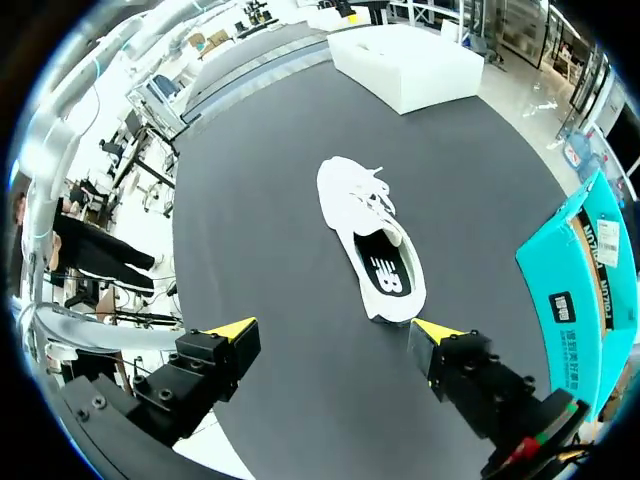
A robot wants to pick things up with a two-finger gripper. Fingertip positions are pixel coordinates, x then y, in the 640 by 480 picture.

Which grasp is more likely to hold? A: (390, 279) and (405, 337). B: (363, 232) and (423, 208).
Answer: A

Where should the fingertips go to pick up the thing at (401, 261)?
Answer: [[335, 230], [397, 214]]

